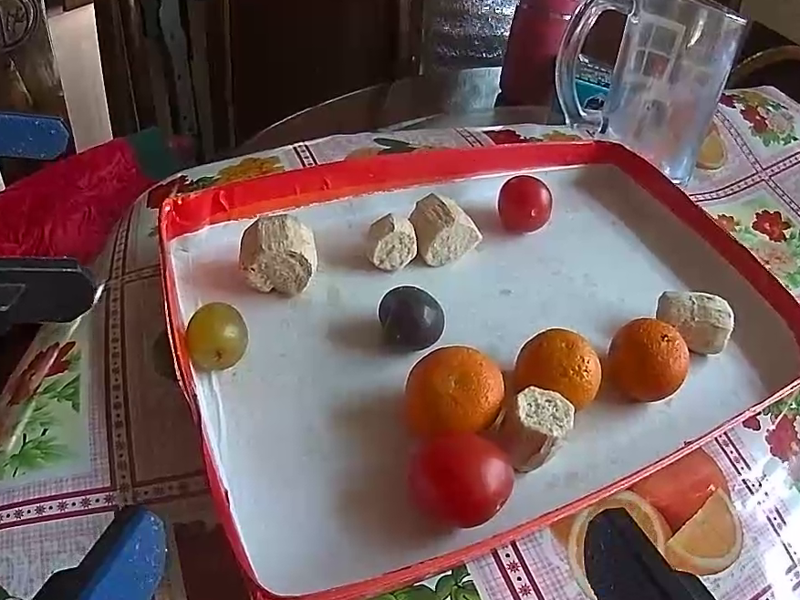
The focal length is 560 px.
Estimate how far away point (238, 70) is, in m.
1.144
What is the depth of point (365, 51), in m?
1.129
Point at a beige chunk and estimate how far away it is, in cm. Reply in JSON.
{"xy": [277, 244], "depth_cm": 23.0}
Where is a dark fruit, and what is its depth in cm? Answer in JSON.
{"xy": [410, 318], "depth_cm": 22.5}
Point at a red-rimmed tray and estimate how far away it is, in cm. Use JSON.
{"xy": [308, 450], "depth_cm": 20.2}
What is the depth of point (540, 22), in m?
0.457
